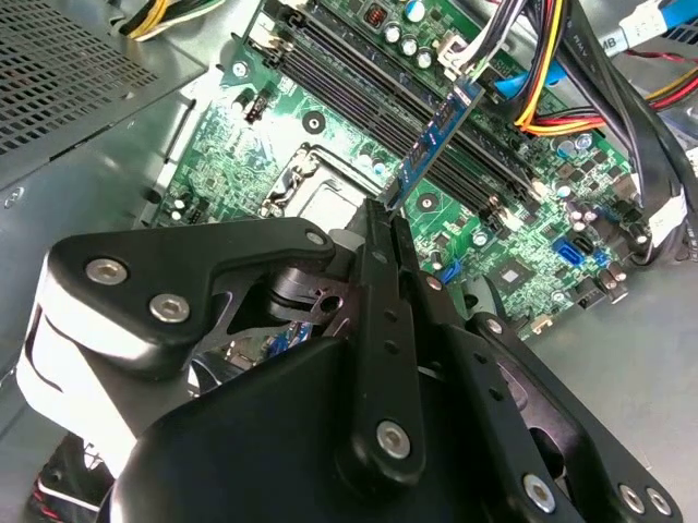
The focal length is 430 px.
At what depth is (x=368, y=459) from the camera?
0.200ft

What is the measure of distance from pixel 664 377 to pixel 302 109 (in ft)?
0.720

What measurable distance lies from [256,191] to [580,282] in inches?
7.89

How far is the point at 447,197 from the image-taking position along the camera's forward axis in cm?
23.8

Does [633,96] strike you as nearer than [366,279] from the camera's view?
No

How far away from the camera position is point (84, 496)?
171mm

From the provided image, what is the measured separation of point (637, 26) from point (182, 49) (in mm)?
199

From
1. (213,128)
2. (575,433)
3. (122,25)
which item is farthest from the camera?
(213,128)

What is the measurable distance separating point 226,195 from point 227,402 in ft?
0.655

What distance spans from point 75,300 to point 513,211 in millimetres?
205

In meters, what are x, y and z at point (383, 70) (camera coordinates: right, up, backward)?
(0.015, 0.081, -0.185)

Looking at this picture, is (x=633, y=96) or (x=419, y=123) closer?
(x=633, y=96)

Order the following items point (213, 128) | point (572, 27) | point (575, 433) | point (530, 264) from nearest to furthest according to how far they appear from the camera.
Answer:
point (575, 433), point (572, 27), point (213, 128), point (530, 264)

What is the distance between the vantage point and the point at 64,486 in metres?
0.169

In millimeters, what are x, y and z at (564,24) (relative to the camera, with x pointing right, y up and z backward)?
(73, 78, -143)

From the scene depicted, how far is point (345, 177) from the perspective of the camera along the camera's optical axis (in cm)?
23.3

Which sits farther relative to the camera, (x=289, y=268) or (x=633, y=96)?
(x=633, y=96)

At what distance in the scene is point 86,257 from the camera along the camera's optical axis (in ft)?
0.243

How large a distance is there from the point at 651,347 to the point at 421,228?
0.435 ft

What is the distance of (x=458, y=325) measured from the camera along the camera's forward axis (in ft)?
0.368

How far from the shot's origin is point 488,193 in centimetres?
22.9

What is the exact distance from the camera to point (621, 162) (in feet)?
0.717

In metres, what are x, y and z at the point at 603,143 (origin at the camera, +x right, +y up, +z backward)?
(0.128, 0.057, -0.214)
